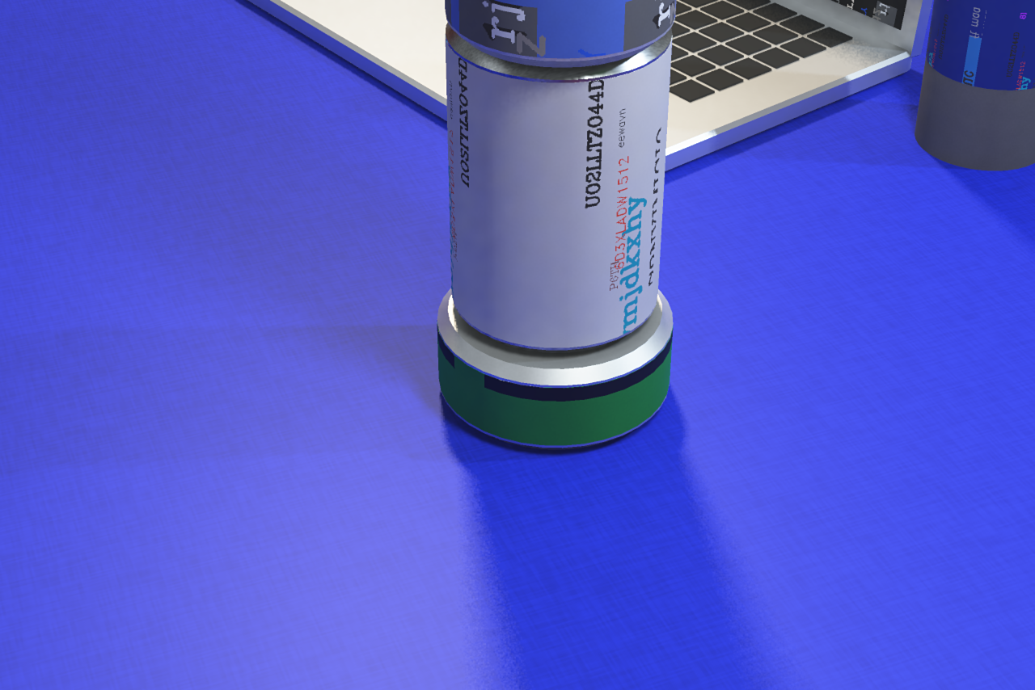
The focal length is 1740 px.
Compute the depth difference, the spot at pixel (x=243, y=185) minus the spot at pixel (x=740, y=456).
Answer:
15.8 cm.
Does the spot at pixel (x=627, y=42) appear closer to the camera than the spot at pixel (x=918, y=56) in this picture? Yes or no?
Answer:
Yes.
Is the spot at pixel (x=149, y=305) more in the foreground than the can at (x=555, y=195)? Yes or no?
Answer:
No.
How far would I have to move to get from the can at (x=555, y=195) to the spot at pixel (x=149, y=305) in a straight line?
Answer:
20.6 cm.
